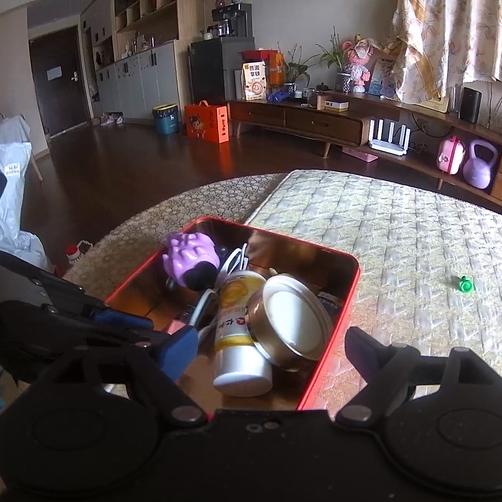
(1) What is the depth value of the purple spiky toy? Tell me briefly.
Solution: Looks like 24.9 cm.
(2) Tell me the width of the purple spiky toy in the real world. Tell me briefly.
Solution: Something like 5.3 cm.
